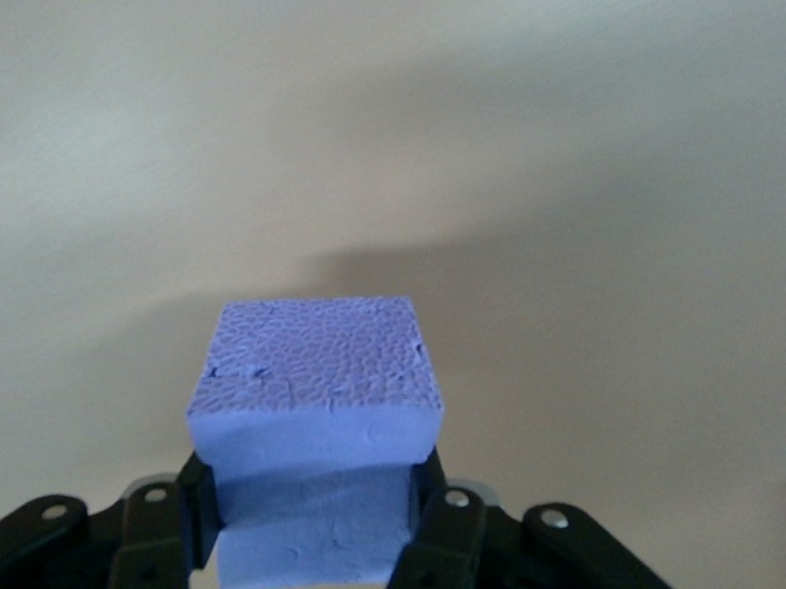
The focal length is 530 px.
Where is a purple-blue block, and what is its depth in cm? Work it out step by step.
Position in the image: (316, 398)
Edge pixels: (195, 446), (436, 436)
Apparent span = sqrt((436 - 195)**2 + (446 - 436)**2) = 241 px
Physical span ~ 5.8 cm
Distance from the camera = focal length * physical span / apparent span = 530 * 5.8 / 241 = 12.8 cm
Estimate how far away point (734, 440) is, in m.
0.285
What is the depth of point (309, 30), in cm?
21.8
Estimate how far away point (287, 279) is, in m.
0.247
